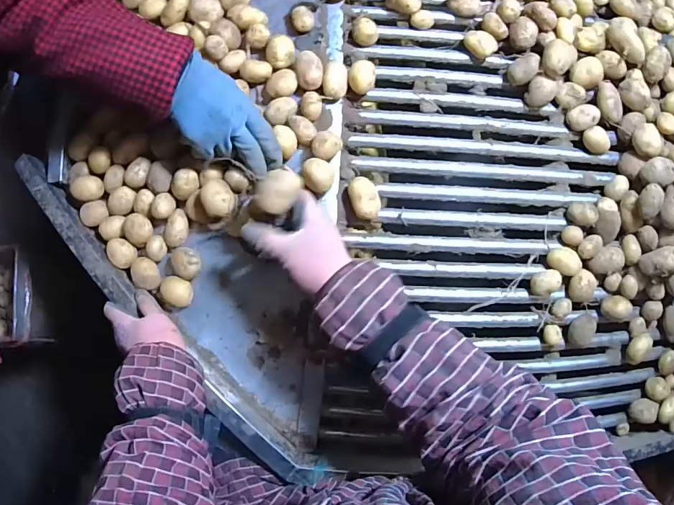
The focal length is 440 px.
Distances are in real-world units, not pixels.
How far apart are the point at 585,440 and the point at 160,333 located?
1.373 ft

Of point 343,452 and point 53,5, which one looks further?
point 343,452

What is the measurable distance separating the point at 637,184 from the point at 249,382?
57.2cm

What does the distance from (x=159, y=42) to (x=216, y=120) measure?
10.4 cm

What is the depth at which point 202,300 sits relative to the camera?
0.537 m

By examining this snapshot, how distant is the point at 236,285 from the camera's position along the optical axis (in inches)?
21.10

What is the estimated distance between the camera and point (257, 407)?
53.1 centimetres

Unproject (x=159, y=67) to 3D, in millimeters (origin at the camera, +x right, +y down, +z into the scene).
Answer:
(-176, -183, 390)

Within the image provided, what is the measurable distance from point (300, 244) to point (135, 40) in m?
0.268

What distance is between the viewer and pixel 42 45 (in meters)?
0.337

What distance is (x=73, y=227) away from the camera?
495 millimetres

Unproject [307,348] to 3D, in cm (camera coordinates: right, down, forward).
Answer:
(-3.3, 11.6, 52.8)

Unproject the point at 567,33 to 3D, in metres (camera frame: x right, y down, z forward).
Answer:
(0.325, -0.274, 0.488)

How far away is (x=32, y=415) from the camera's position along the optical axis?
4.343 ft

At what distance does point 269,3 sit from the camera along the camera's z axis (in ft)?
1.797

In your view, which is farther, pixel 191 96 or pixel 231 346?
pixel 231 346

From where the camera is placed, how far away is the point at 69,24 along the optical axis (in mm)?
343

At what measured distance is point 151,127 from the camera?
20.92 inches

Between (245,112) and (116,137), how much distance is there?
0.679 ft

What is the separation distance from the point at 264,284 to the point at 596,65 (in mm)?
537
